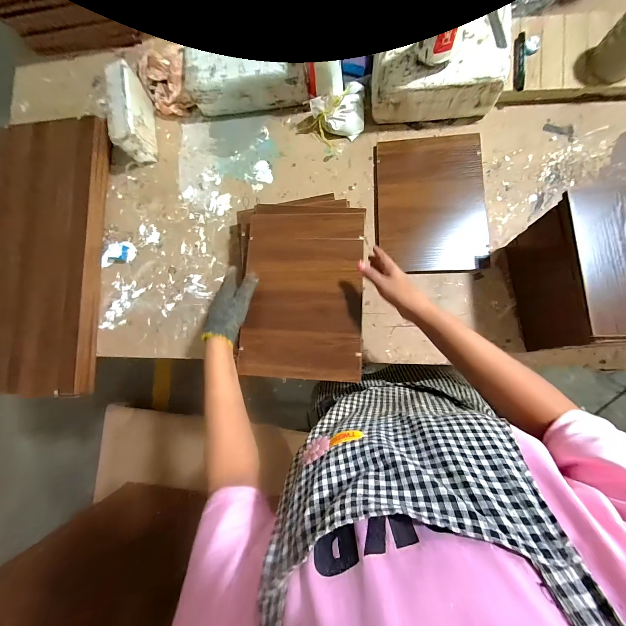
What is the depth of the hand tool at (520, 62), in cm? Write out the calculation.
Edges: (519, 33), (519, 91)
Real size parallel to the image plane ≈ 13.3 cm
Size in the image = 91 − 33 = 58 px
Focal length ≈ 270 px
Depth = focal length × real size / size in the image = 270 × 13.3 / 58 = 61.9 cm
